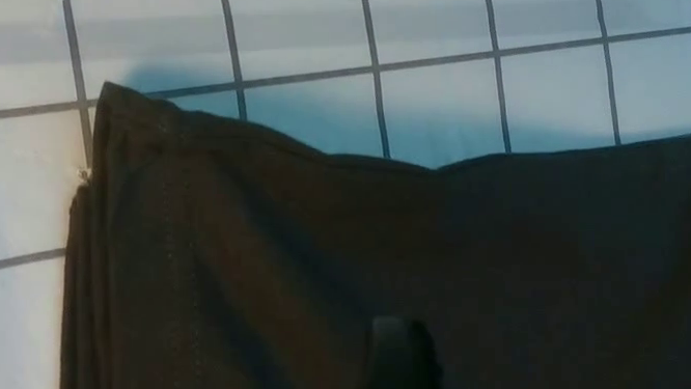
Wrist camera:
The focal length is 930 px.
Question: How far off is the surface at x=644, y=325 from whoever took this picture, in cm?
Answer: Roughly 30.1 centimetres

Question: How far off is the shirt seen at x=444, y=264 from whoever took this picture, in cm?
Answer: Roughly 27.8 centimetres

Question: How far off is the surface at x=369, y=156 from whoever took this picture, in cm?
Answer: Roughly 29.0 centimetres

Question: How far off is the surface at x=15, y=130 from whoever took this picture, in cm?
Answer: Roughly 24.3 centimetres

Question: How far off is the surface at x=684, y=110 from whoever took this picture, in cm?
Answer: Roughly 34.4 centimetres

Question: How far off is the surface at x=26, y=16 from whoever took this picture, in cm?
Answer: Roughly 24.6 centimetres

